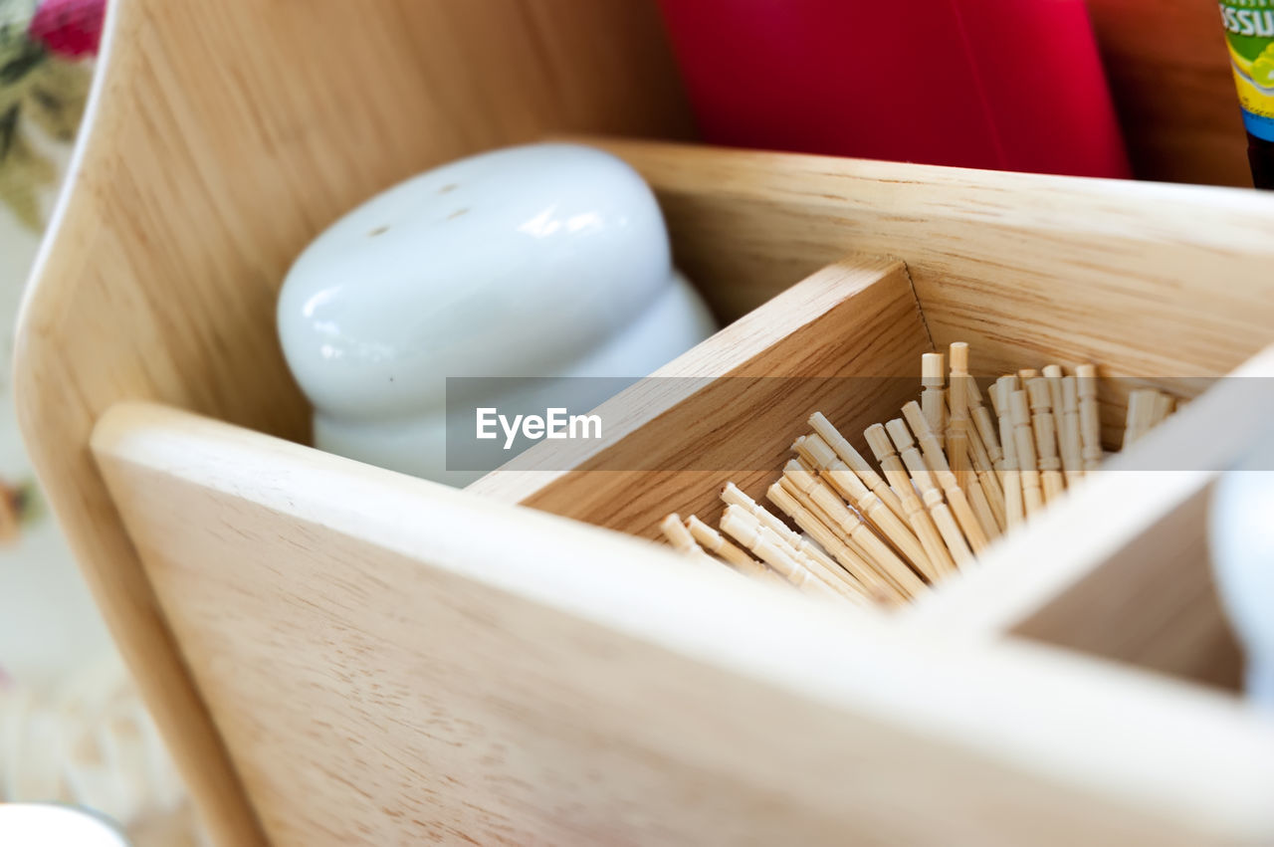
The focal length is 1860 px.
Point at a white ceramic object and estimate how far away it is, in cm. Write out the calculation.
Pixel: (481, 297)
Edges: (290, 365), (664, 228)
Size in pixels = √((664 - 290)² + (365 - 228)²) = 398 px
Real size ≈ 5.0 cm
Distance from the camera = focal length · real size / size in pixels = 1860 · 5.0 / 398 = 23.4 cm
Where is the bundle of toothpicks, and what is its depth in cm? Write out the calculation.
Pixel: (918, 484)
Edges: (700, 560), (1159, 392)
Size in pixels = √((1159 - 700)² + (560 - 392)²) = 489 px
Real size ≈ 5.3 cm
Distance from the camera = focal length · real size / size in pixels = 1860 · 5.3 / 489 = 20.2 cm
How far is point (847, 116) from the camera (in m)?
0.24
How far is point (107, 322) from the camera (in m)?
0.24
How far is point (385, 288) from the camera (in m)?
0.23
